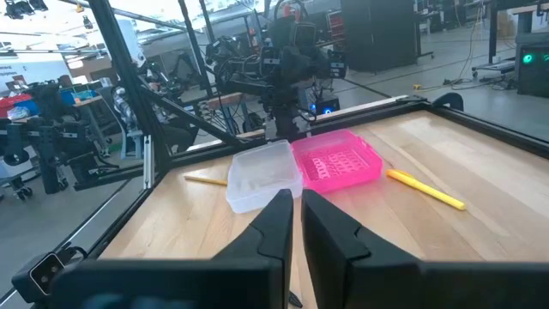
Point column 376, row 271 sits 5.0 centimeters from the camera.
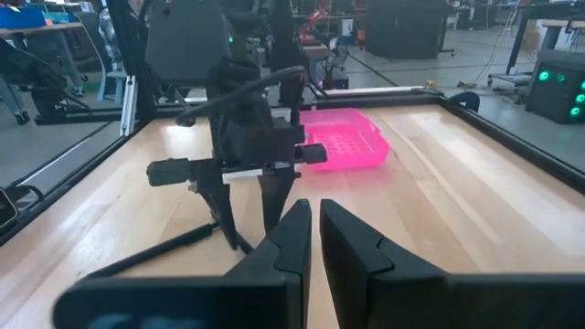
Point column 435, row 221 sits 32.5 centimeters from the camera.
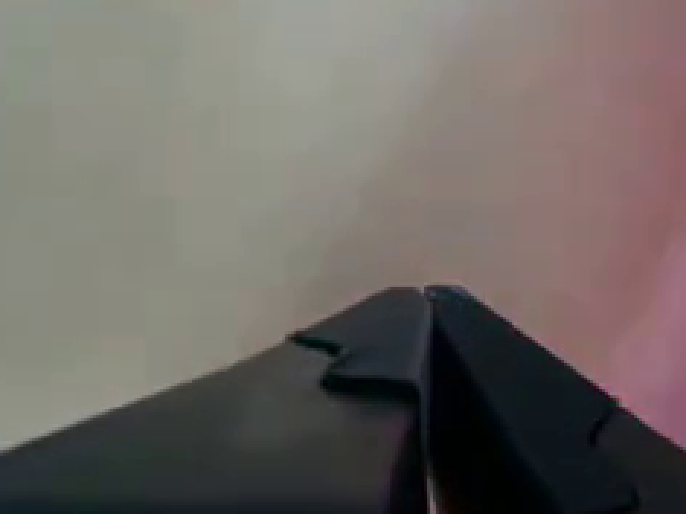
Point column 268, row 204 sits 14.1 centimeters from the camera.
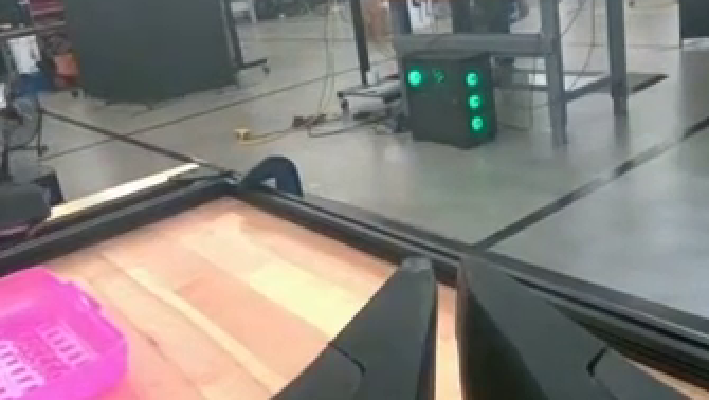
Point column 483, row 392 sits 8.2 centimeters from the camera.
